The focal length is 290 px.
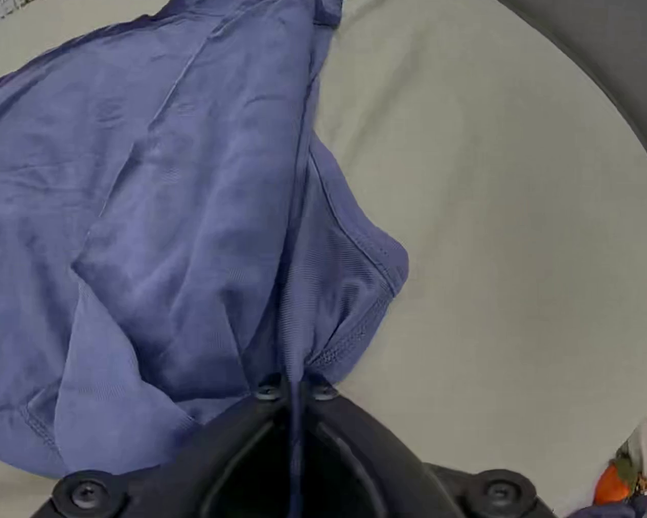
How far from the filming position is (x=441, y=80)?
206mm

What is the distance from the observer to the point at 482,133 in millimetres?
191

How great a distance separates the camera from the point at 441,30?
26.3 centimetres

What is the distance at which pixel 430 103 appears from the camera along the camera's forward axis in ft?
0.637

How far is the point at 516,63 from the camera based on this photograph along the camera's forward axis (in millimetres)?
268

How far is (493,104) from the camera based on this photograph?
0.670ft

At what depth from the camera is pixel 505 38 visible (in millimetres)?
315

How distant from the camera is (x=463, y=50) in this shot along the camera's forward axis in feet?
0.805

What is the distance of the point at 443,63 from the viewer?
220mm

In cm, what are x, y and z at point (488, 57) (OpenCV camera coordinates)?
(20.0, -22.9, 25.2)
